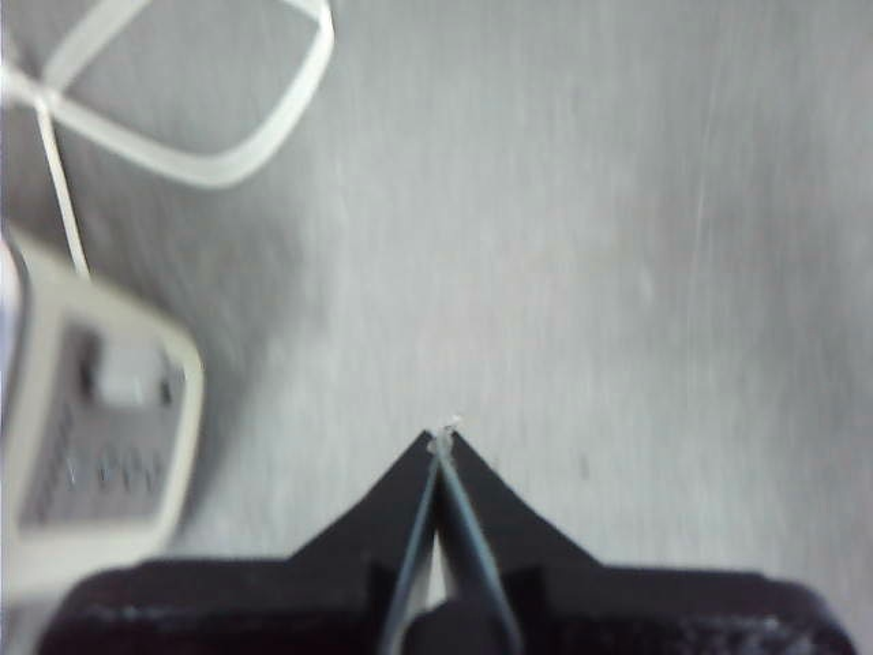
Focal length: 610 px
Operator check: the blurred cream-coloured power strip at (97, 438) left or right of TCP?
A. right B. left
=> B
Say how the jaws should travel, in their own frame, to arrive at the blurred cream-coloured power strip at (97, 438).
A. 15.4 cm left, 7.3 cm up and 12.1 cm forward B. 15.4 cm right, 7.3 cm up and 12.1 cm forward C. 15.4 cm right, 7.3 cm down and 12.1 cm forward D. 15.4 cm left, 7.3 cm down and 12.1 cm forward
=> D
